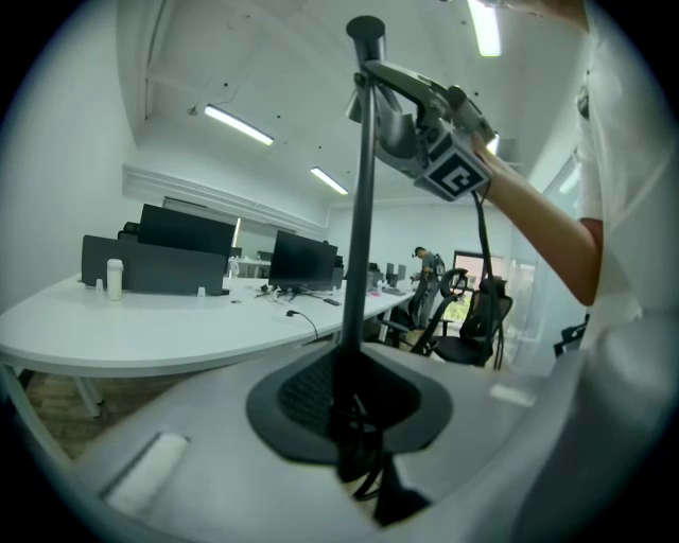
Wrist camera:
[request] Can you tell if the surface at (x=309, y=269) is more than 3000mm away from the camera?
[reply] no
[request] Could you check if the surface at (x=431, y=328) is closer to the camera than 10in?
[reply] no
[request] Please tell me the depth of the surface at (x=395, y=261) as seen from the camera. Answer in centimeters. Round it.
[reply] 404cm or so.
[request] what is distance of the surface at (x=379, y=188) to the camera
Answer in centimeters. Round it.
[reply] Somewhere near 427cm.
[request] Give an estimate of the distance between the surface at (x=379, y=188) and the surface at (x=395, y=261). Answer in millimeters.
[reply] That's roughly 2170mm.
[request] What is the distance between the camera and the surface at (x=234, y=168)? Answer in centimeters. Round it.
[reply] The surface at (x=234, y=168) sits about 297cm away.
